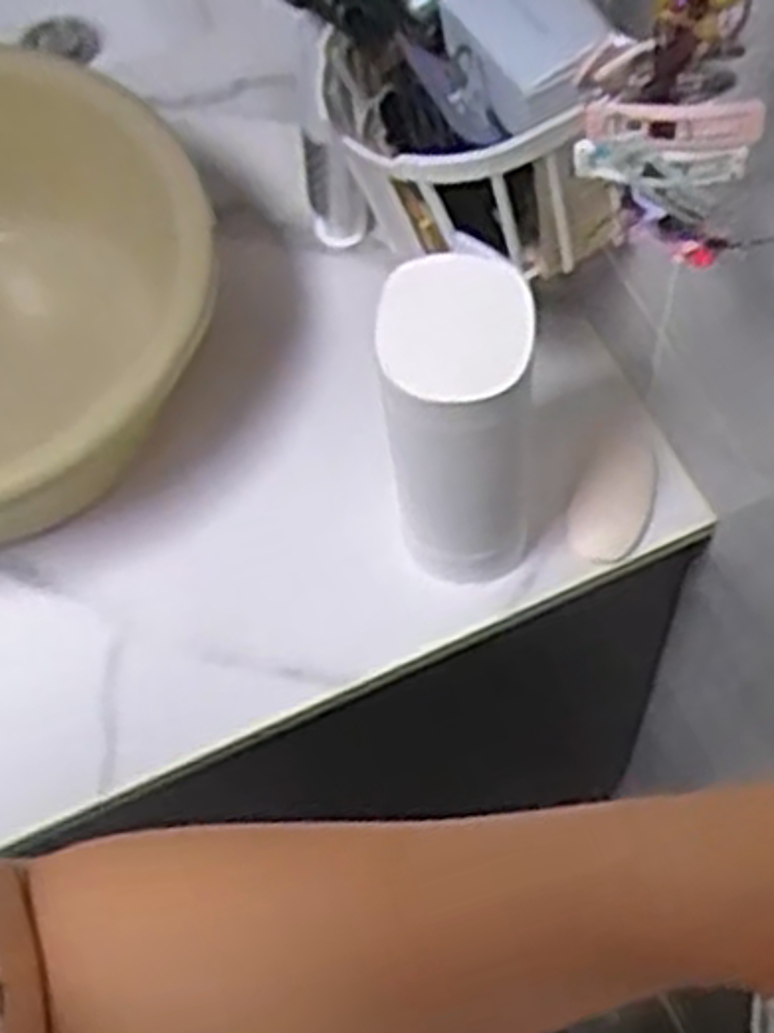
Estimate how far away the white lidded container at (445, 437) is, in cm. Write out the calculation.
Edge pixels: (454, 252), (454, 582)
True size ≈ 14.9 cm
Size in the image = 582 - 252 = 330 px
Focal length ≈ 1380 px
Depth = focal length × true size / size in the image = 1380 × 14.9 / 330 = 62.3 cm
